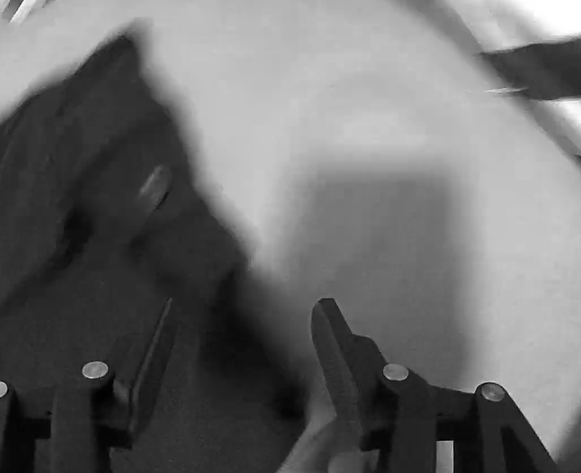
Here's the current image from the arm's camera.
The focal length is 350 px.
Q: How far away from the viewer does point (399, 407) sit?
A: 6.9 cm.
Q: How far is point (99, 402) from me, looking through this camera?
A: 6.5 cm.
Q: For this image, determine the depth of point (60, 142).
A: 21.1 cm.
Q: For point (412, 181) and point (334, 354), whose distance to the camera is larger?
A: Point (412, 181).
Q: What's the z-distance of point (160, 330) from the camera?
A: 9.5 cm.
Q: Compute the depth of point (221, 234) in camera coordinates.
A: 17.0 cm.
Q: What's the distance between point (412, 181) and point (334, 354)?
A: 9.1 cm.
